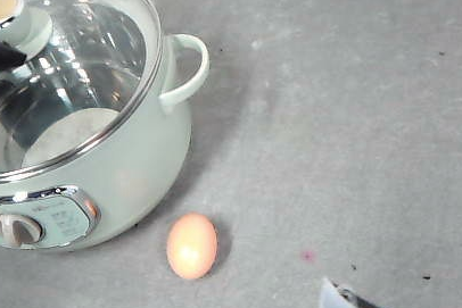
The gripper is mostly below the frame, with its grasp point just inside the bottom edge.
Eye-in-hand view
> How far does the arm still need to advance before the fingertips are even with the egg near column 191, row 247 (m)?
The egg near column 191, row 247: 0.260 meters.
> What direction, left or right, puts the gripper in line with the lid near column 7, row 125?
Left, that's it.
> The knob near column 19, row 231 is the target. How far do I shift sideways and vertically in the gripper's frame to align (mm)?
The gripper should go 110 millimeters to the left and 104 millimeters down.
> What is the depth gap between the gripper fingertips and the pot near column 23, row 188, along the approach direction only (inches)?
Close to 9.6 inches.
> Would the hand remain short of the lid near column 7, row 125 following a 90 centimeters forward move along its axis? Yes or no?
no
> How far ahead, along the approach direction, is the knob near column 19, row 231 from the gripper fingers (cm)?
Close to 25.9 centimeters.
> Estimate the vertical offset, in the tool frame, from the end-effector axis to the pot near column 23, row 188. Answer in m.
The up/down move of the end effector in its own frame that lines it up with the pot near column 23, row 188 is 0.061 meters down.
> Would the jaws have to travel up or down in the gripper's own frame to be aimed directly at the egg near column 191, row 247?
For pointing at the egg near column 191, row 247, the required vertical shift in the gripper's own frame is down.
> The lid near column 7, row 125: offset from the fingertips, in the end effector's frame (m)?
The TCP reaches the lid near column 7, row 125 after a tool-frame translation of 0.156 meters to the left, 0.055 meters down and 0.415 meters forward.
